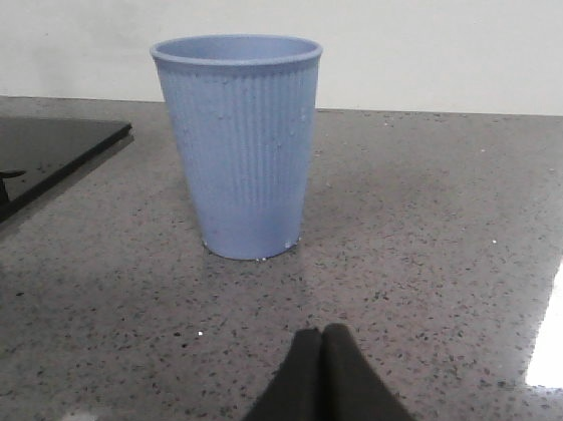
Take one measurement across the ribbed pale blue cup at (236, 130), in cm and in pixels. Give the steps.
Actual size: about 12.6 cm
Endpoints: (236, 35), (236, 259)
Apparent size = 259 - 35 = 224 px
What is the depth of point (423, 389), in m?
0.192
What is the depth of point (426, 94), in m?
0.531
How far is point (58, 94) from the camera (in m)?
0.570
